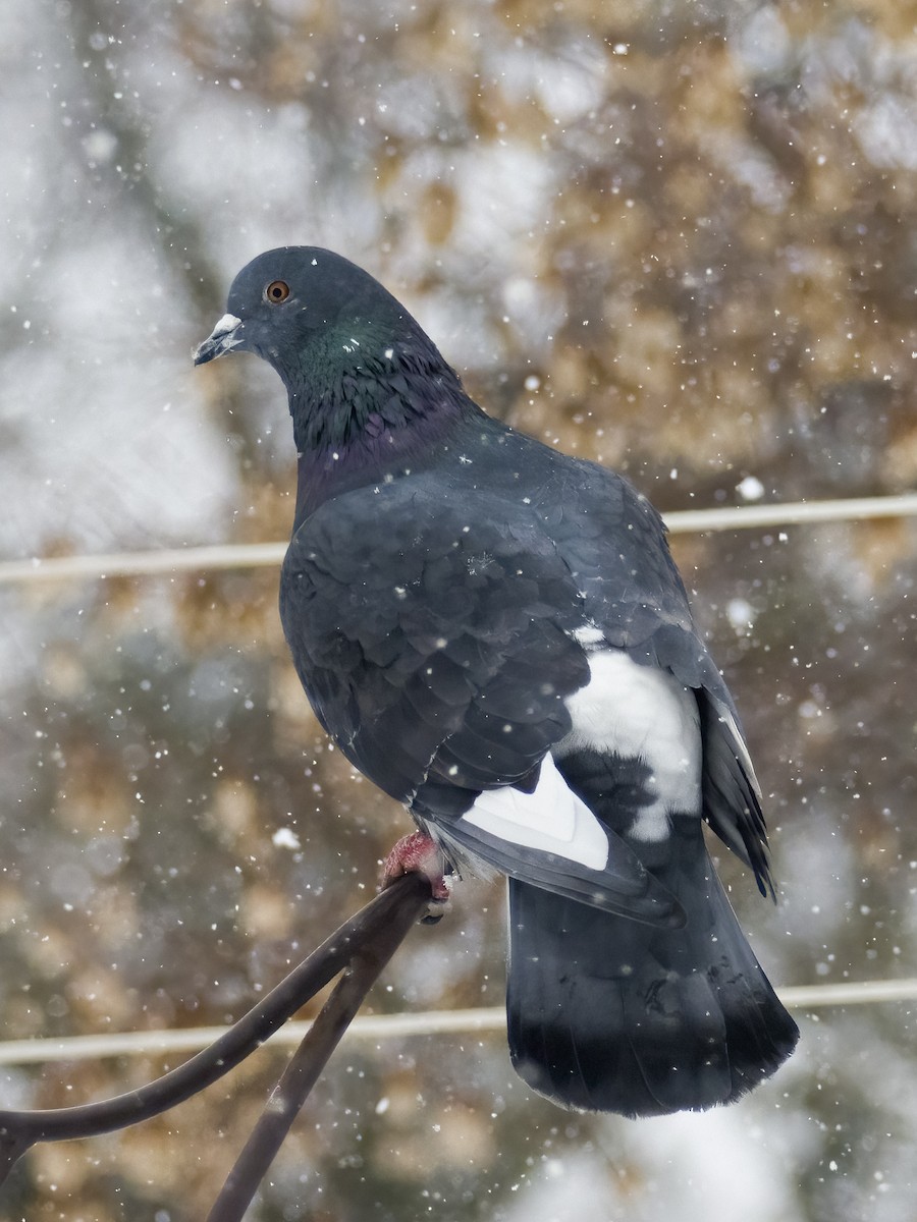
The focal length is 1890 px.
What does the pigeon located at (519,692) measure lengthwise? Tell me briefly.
Around 300 mm long.
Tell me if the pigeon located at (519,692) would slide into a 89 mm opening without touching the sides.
No.
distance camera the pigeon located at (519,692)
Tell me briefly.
The camera is 576 mm from the pigeon located at (519,692).
